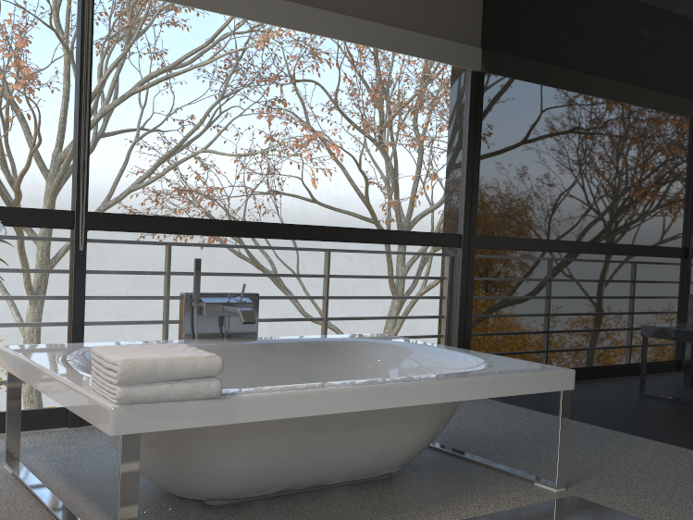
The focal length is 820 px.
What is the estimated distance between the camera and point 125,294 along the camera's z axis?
558 centimetres

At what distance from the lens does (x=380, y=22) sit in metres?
5.06

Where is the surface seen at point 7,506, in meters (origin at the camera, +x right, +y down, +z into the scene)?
(-1.19, 0.87, 2.88)

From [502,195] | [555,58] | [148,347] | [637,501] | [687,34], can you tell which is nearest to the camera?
[148,347]

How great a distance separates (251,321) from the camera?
3743 millimetres

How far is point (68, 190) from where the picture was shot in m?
5.46

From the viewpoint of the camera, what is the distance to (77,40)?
24.6 feet

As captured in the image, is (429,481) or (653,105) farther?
(653,105)

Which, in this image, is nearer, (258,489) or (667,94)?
(258,489)

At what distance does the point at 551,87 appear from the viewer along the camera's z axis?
504 cm

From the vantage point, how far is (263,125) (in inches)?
254

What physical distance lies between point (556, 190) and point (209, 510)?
3013 mm

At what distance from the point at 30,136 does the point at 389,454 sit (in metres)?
15.2

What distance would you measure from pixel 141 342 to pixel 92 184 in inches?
93.4

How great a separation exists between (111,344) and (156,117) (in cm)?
285

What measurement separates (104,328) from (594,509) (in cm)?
352

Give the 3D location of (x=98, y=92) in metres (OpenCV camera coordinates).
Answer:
(-4.85, -3.26, 16.18)

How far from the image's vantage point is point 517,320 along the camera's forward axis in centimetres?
521

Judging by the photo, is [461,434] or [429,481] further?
[461,434]

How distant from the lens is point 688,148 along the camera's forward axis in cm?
428

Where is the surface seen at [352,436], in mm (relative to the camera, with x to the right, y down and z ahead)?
(24, 660, 3052)

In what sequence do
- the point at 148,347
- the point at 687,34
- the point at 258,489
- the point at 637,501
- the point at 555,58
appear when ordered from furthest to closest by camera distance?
the point at 555,58 > the point at 687,34 > the point at 637,501 > the point at 258,489 > the point at 148,347

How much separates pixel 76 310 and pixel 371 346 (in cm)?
148
